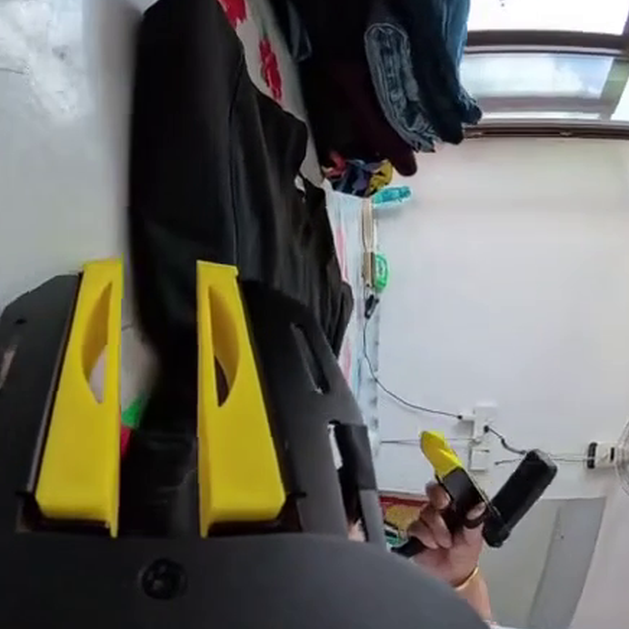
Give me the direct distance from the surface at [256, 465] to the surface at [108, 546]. 1.2 in
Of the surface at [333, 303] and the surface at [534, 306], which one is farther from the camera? the surface at [534, 306]
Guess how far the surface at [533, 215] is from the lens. 77.9 in
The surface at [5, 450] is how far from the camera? 2.2 in
